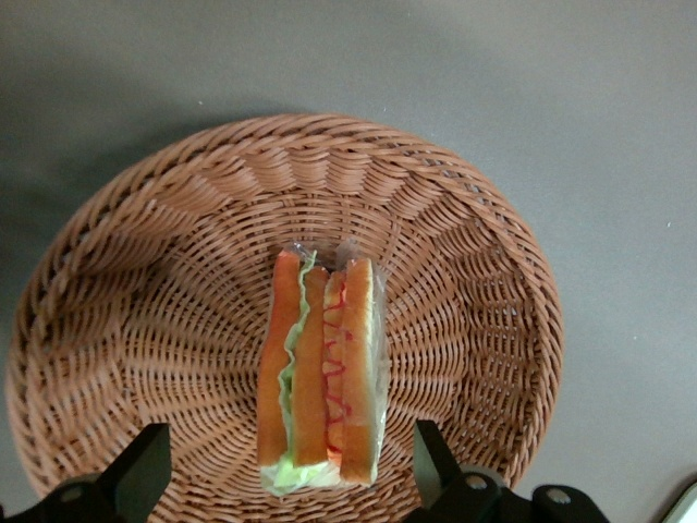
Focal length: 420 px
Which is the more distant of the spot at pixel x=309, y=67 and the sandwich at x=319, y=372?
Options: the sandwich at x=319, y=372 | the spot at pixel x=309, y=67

the spot at pixel x=309, y=67

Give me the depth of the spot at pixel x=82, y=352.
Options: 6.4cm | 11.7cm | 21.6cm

21.6cm

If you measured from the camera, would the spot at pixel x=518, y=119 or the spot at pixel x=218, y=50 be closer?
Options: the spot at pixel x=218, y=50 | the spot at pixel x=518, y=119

the spot at pixel x=218, y=50

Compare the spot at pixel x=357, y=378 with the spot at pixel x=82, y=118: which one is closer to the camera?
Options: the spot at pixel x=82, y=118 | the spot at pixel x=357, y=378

the spot at pixel x=357, y=378

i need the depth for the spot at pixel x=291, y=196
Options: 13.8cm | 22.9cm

22.9cm

